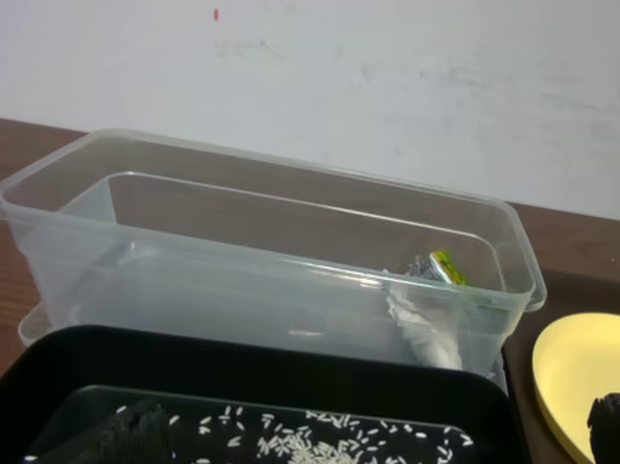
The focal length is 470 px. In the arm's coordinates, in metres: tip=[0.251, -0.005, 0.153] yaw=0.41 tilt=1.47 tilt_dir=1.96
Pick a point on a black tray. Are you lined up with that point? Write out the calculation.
Black tray: pixel (93, 369)
Where the gripper would land if lowered vertically: below the picture
Offset right in the picture ≈ -0.140 m
Offset up in the picture ≈ 0.131 m
Picture right, in the arm's axes = (cos(yaw), sin(yaw)) = (cos(0.41), sin(0.41)) = (0.917, 0.399)
Picture up, in the arm's axes = (-sin(yaw), cos(yaw)) = (-0.399, 0.917)
Move = offset right × picture right + offset up × picture up = -0.140 × (0.917, 0.399) + 0.131 × (-0.399, 0.917) = (-0.181, 0.064) m
Goal = tip + move = (0.251, -0.005) + (-0.181, 0.064) = (0.070, 0.059) m
Distance to move = √((-0.181)² + 0.064²) = 0.192 m
Lined up (within 0.02 m)? 0.192 ≥ 0.02, so no
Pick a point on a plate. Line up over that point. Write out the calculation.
Plate: pixel (605, 354)
Where the gripper would land if lowered vertically: below the picture
Offset right in the picture ≈ 0.216 m
Offset up in the picture ≈ 0.215 m
Picture right, in the arm's axes = (cos(yaw), sin(yaw)) = (cos(0.41), sin(0.41)) = (0.917, 0.399)
Picture up, in the arm's axes = (-sin(yaw), cos(yaw)) = (-0.399, 0.917)
Move = offset right × picture right + offset up × picture up = 0.216 × (0.917, 0.399) + 0.215 × (-0.399, 0.917) = (0.112, 0.283) m
Goal = tip + move = (0.251, -0.005) + (0.112, 0.283) = (0.363, 0.278) m
Distance to move = √(0.112² + 0.283²) = 0.304 m
Lined up to begin with (within 0.02 m)? 0.304 ≥ 0.02, so no
